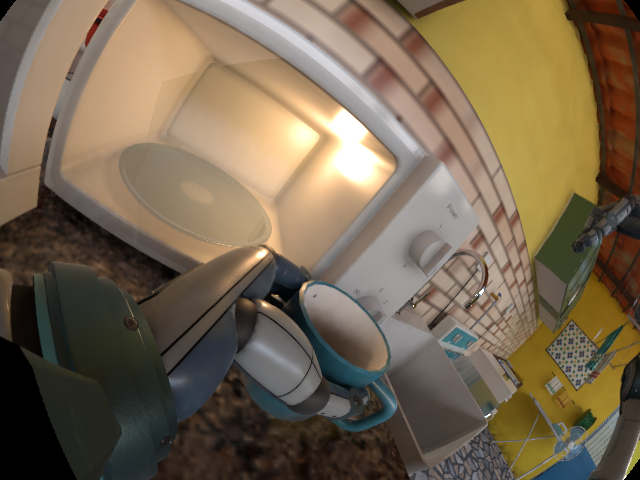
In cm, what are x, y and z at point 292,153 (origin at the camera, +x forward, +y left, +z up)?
(46.7, 5.8, 18.2)

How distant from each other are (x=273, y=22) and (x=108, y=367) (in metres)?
0.22

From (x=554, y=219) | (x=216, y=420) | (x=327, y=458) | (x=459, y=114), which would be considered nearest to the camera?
(x=216, y=420)

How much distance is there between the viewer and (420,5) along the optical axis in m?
0.32

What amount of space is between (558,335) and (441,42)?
4108mm

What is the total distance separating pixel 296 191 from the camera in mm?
432

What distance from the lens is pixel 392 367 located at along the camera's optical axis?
932mm

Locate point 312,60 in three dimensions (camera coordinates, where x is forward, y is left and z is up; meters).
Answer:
(0.149, 0.006, 0.144)

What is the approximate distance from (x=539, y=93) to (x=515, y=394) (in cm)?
392.2

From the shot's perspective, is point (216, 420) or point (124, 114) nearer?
point (216, 420)

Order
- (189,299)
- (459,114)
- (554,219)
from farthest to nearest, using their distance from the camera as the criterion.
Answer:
(554,219), (459,114), (189,299)

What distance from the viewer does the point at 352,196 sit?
0.26 metres

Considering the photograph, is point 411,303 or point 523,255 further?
point 523,255

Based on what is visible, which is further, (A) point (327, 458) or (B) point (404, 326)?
(B) point (404, 326)

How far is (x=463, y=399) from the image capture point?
2.059 feet

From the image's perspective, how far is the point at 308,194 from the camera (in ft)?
1.23

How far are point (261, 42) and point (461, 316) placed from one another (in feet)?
4.75

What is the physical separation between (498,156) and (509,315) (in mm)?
1547

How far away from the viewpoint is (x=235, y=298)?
7.7 centimetres

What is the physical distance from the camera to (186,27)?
6.75 inches

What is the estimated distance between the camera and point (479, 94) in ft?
1.72

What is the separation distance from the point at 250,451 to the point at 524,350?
4.23 meters

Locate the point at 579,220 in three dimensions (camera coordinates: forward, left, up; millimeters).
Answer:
(831, -1688, 127)
